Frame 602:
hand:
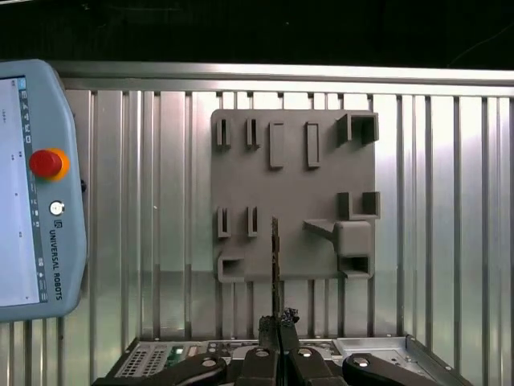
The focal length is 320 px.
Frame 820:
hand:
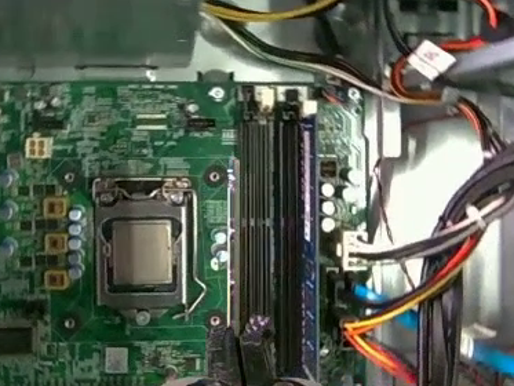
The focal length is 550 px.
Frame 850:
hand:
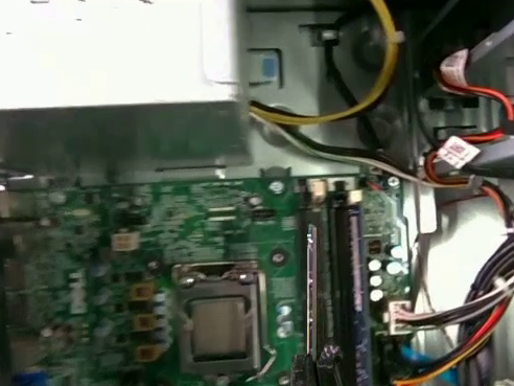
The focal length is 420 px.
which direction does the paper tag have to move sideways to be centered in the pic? left
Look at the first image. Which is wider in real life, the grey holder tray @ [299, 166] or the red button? the grey holder tray
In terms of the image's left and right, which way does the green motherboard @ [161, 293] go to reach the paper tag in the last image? right
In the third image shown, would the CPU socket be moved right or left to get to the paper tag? right
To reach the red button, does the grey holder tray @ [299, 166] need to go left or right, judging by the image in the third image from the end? left
